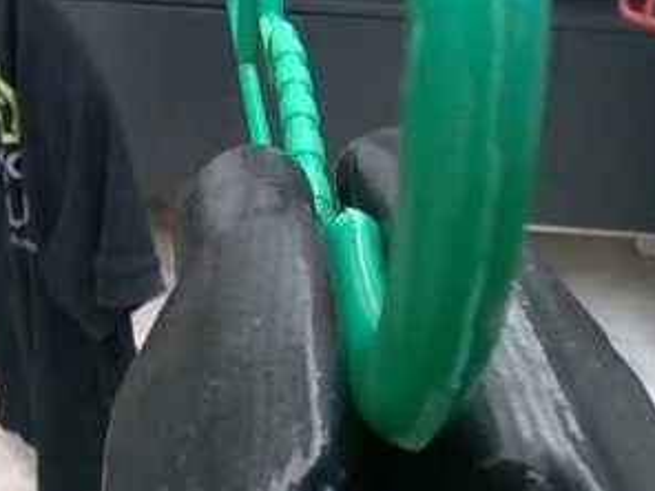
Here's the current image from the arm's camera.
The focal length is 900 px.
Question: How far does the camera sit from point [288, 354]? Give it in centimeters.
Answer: Maybe 6.1 cm.

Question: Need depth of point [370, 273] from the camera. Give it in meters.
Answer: I'd say 0.068 m.

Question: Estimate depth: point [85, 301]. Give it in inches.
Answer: The camera is 25.8 in from point [85, 301].

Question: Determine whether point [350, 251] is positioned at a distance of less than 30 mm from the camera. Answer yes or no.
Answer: No

